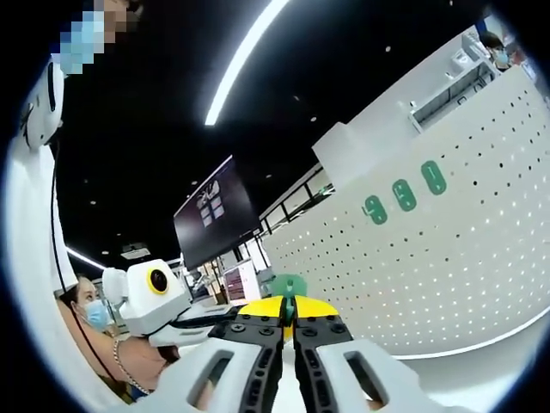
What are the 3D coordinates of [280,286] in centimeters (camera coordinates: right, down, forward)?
(-0.4, 5.4, 12.4)

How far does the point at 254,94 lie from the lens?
1.914 meters

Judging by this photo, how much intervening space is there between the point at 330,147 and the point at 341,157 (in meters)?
0.284

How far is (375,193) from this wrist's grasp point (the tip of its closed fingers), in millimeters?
191

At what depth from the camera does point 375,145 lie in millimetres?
2404

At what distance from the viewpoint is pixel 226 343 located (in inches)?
2.05

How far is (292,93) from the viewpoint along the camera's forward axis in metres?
2.096

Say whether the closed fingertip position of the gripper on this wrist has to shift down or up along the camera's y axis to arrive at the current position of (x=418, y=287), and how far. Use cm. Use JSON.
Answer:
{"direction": "down", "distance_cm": 6.2}

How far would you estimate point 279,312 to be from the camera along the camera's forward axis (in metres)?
0.083

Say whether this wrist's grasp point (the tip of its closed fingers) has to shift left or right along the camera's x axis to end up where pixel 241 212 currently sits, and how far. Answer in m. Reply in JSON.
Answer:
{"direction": "left", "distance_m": 0.185}

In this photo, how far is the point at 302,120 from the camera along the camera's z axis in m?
2.667

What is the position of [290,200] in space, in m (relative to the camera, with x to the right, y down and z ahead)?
(0.142, -0.301, 4.780)

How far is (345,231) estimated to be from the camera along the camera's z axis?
303 millimetres

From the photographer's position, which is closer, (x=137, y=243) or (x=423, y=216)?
(x=423, y=216)

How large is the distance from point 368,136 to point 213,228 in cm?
264.5

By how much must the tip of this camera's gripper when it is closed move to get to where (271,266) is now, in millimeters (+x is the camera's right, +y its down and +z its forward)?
(-50, 102, 378)

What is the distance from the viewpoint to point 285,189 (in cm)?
467.4

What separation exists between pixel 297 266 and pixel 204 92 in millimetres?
2075

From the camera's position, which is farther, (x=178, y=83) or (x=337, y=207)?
(x=178, y=83)

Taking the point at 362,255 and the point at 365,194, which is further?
the point at 362,255

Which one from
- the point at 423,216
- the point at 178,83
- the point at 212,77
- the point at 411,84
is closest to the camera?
the point at 423,216

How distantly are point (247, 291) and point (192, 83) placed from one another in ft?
6.558

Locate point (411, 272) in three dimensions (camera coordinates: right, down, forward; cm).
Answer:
(19.0, 9.2, 21.6)

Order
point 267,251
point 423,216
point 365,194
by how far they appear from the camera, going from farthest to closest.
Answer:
point 267,251
point 365,194
point 423,216

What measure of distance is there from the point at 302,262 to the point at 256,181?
3572 mm

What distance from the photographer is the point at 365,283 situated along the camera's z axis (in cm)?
28.3

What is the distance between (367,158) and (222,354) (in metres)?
2.928
